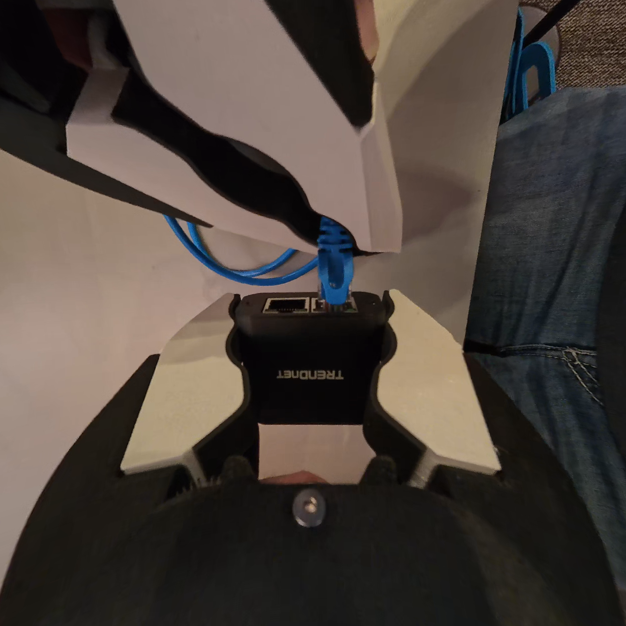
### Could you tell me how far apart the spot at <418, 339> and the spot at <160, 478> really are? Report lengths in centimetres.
8 cm

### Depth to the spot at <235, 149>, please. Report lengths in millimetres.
80 mm

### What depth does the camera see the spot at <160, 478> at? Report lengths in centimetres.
6 cm

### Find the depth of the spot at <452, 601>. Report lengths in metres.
0.04 m

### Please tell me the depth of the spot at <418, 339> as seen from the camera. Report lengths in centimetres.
9 cm

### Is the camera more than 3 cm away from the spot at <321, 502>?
Yes

